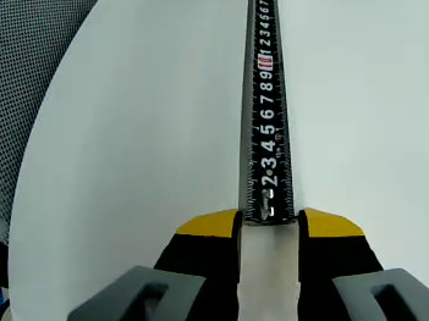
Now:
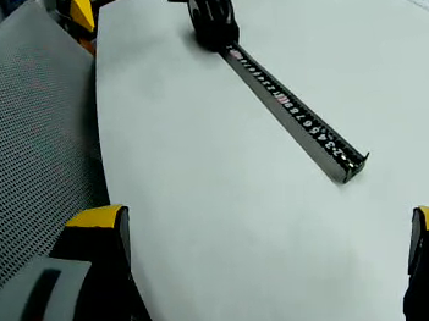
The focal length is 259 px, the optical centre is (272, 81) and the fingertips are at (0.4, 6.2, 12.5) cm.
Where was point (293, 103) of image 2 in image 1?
[275, 73]
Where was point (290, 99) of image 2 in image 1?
[274, 67]
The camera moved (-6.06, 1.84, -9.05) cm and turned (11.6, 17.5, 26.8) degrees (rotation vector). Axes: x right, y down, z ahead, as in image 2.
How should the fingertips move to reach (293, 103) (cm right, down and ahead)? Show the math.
Match in image 1: (275, 73)
Lens distortion: small
Without the rotation = (275, 73) rotated by (-11.6, -17.5, -26.8) degrees = (204, 144)
Parallax in x = 204 − 293 = -89 px
Pixels from centre = 204 − 272 = -68 px
Depth = (focal length × move right − pixels from centre × move ahead) / parallax = (259 × (-6.06) − (-68) × (-9.05)) / (-89) = (-1569.54 − 615.4) / (-89) = -2184.94 / (-89) = 24.5 cm
Right of the camera = (x − centre x) × depth / focal length = (293 − 272) × 24.5 / 259 = 2.0 cm
Down from the camera = (y − centre y) × depth / focal length = (103 − 81) × 24.5 / 259 = 2.1 cm
Offset = (right, down, depth) − fingertips = (2.0, 2.1, 24.5) − (0.4, 6.2, 12.5) = (1.6, -4.1, 12.0) cm
Between the fingers? no
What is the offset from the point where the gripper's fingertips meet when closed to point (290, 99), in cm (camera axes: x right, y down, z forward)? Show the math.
Match in image 1: (274, 67)
Lens distortion: small
Without the rotation = (274, 67) rotated by (-11.6, -17.5, -26.8) degrees = (200, 139)
Parallax in x = 200 − 290 = -90 px
Pixels from centre = 200 − 272 = -72 px
Depth = (focal length × move right − pixels from centre × move ahead) / parallax = (259 × (-6.06) − (-72) × (-9.05)) / (-90) = (-1569.54 − 651.6) / (-90) = -2221.14 / (-90) = 24.7 cm
Right of the camera = (x − centre x) × depth / focal length = (290 − 272) × 24.7 / 259 = 1.7 cm
Down from the camera = (y − centre y) × depth / focal length = (99 − 81) × 24.7 / 259 = 1.7 cm
Offset = (right, down, depth) − fingertips = (1.7, 1.7, 24.7) − (0.4, 6.2, 12.5) = (1.3, -4.5, 12.2) cm
Between the fingers? no
